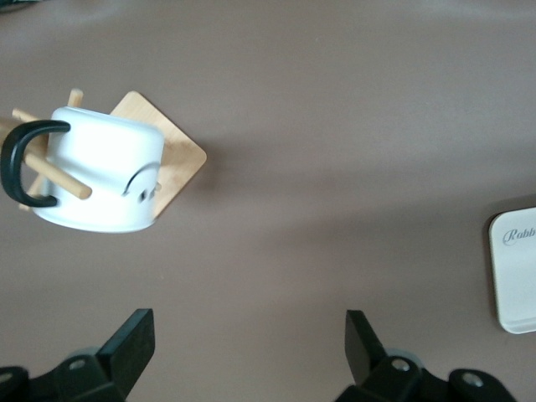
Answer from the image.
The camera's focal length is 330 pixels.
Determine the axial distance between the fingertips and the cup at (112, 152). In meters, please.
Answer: 0.089 meters or so.
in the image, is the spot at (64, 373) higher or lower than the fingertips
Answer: The spot at (64, 373) is lower in the image.
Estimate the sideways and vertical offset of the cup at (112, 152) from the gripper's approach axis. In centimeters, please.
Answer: Shift 11.0 centimeters left and 9.4 centimeters up.
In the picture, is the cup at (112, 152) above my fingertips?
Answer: Yes.
